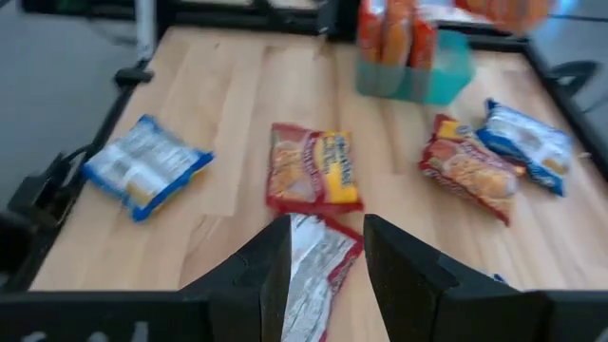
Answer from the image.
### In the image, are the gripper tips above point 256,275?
yes

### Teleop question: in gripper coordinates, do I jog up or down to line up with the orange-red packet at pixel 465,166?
down

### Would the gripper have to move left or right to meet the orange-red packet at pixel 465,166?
right

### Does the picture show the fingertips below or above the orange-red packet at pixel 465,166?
below

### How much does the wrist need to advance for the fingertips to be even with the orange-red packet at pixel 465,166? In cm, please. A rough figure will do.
27 cm

